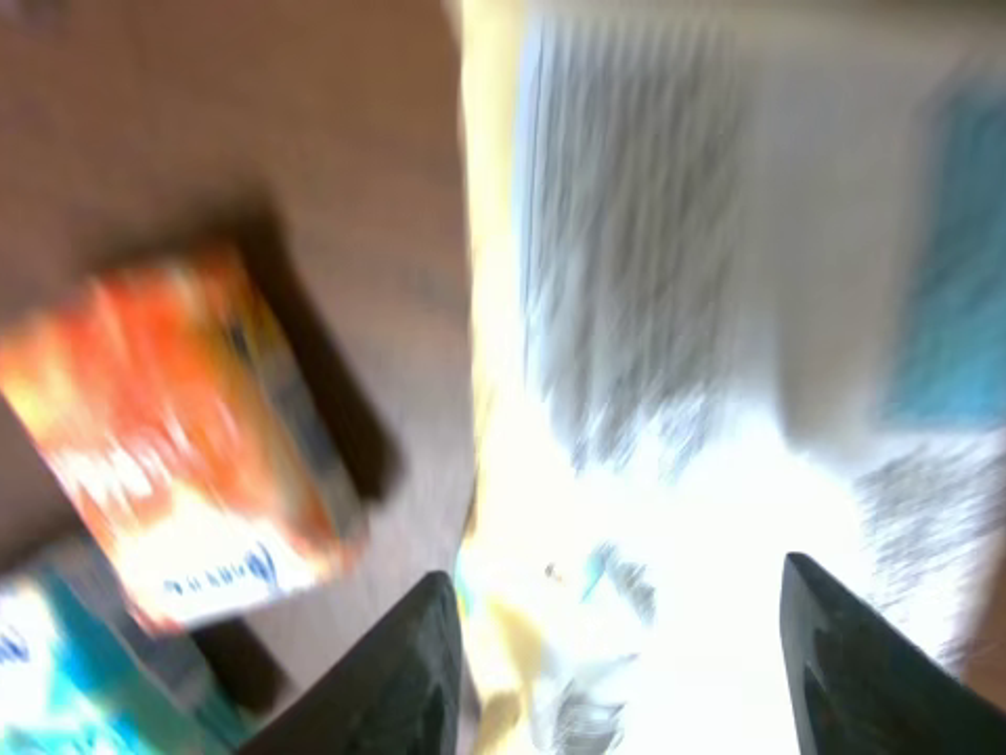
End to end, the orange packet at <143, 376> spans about 7 cm.
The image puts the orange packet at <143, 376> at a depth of 13 cm.
